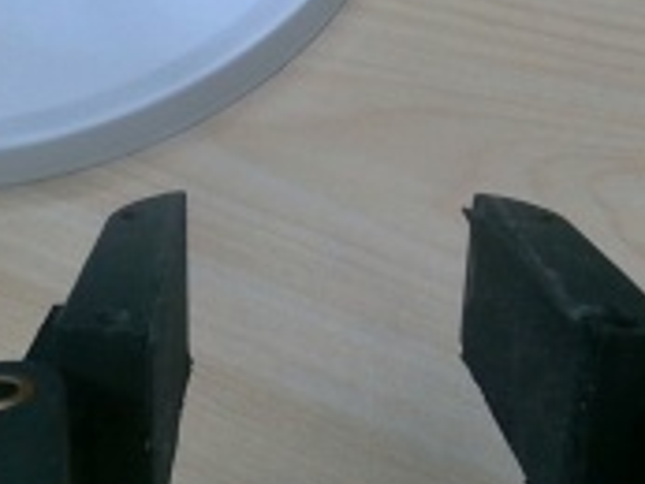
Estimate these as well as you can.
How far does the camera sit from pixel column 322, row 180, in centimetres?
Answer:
18.5cm.
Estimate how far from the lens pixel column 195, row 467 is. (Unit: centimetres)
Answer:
15.2cm.
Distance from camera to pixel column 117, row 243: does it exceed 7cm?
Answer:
Yes.
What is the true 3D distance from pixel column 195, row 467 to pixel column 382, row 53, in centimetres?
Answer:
11.2cm.
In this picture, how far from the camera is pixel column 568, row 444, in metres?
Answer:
0.077m.
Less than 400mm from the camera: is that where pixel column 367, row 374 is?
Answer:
Yes.
